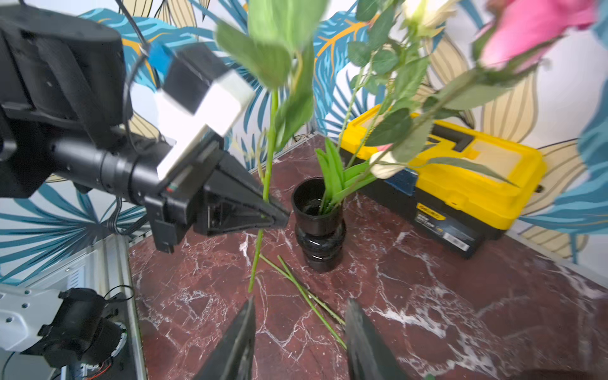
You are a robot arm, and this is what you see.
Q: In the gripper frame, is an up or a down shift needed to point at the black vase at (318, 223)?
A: down
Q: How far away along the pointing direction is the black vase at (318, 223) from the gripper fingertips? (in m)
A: 0.228
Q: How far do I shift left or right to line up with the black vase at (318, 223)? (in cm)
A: 3.0 to the right
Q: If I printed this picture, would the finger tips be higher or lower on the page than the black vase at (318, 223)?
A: lower
